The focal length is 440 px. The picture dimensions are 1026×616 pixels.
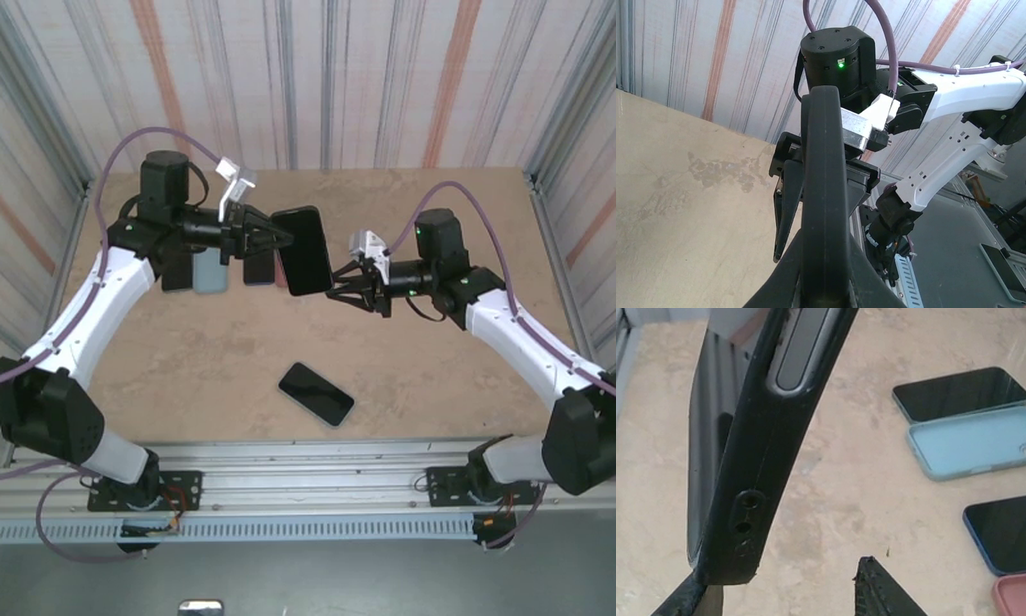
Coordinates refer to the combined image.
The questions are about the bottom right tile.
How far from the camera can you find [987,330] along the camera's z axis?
2.060ft

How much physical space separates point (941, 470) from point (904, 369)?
0.584 feet

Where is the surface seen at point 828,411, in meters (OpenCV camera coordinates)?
(0.008, -0.060, 0.509)

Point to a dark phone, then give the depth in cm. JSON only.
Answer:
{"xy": [961, 393], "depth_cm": 51.8}

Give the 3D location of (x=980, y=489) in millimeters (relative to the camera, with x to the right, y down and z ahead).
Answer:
(153, 26, 433)

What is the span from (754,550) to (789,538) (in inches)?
12.57

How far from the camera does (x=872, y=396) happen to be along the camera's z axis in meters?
0.53

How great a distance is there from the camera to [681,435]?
47.9 cm

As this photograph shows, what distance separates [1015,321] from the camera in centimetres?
64.4

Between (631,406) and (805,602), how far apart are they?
0.32m

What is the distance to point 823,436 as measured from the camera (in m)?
0.48

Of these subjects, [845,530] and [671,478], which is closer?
[845,530]

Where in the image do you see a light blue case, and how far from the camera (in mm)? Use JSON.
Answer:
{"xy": [986, 444], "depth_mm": 467}

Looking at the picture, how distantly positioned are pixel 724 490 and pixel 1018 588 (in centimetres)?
35.3

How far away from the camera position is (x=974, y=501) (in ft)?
1.39

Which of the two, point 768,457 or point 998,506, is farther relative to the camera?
point 998,506

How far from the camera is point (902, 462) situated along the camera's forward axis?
455 millimetres

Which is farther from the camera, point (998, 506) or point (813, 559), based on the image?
point (998, 506)

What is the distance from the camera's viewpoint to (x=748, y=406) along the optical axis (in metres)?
0.06
